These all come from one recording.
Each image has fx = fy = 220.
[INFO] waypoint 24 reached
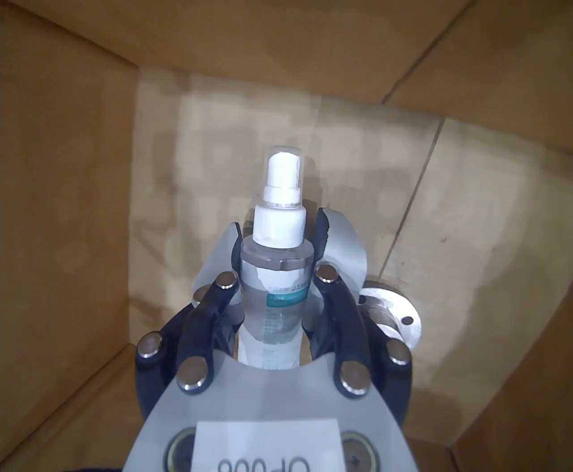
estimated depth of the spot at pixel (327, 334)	7 cm
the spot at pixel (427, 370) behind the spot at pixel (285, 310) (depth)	4 cm
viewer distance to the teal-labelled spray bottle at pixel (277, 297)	10 cm
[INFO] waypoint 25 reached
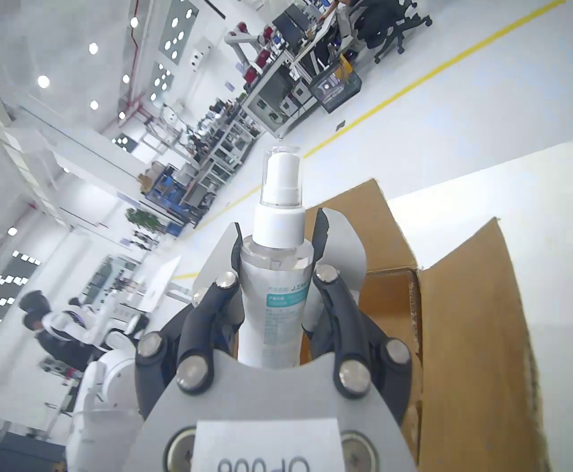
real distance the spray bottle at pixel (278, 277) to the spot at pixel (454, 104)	184 cm
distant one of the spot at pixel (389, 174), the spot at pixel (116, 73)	the spot at pixel (116, 73)
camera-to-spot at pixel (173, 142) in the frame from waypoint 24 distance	14 cm
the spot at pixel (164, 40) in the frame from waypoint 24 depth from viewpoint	9 cm
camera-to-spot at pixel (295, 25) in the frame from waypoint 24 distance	6 cm
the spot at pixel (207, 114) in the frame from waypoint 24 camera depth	13 cm
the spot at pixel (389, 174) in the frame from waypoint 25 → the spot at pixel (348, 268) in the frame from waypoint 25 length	158 cm
